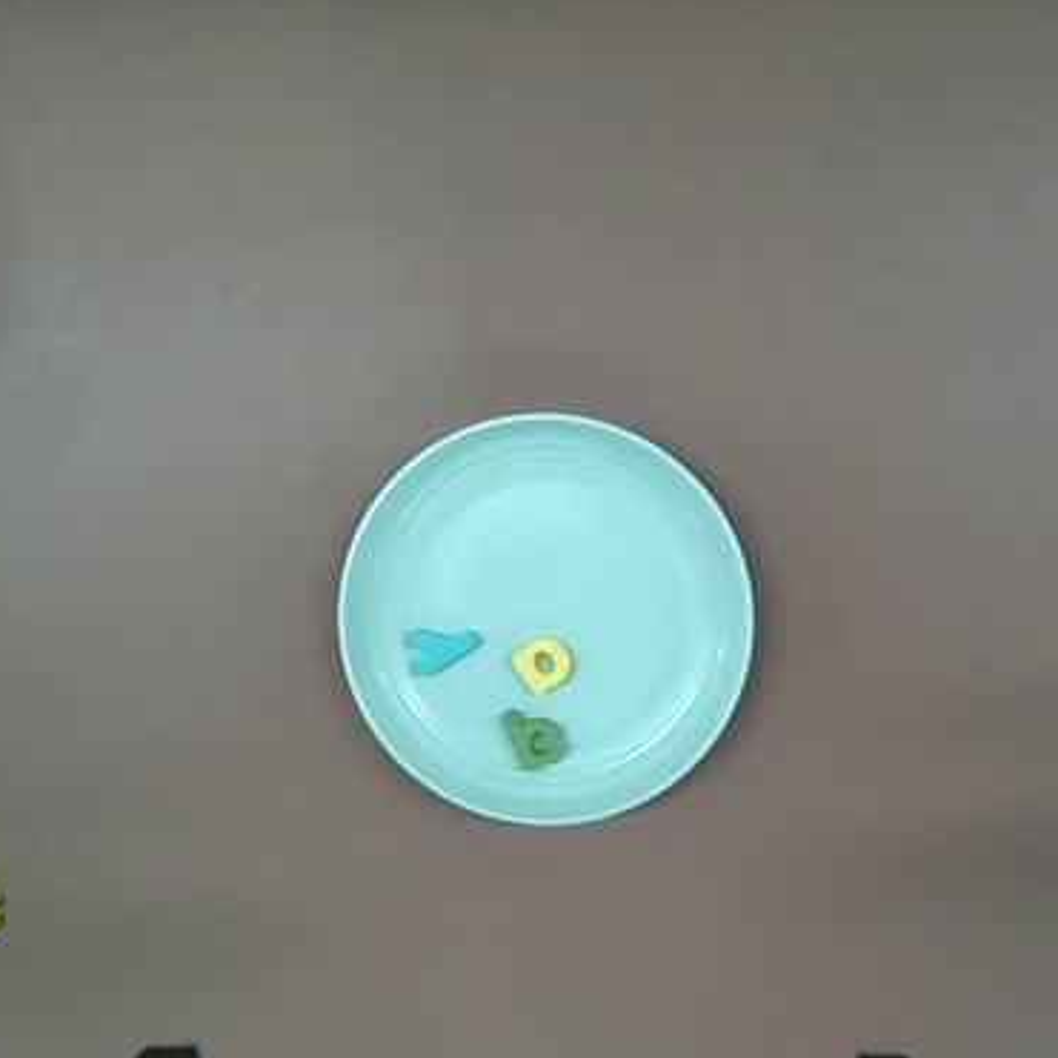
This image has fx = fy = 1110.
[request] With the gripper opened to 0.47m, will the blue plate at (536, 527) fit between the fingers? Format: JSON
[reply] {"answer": true}
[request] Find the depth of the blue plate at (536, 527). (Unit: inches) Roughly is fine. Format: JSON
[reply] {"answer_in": 21}
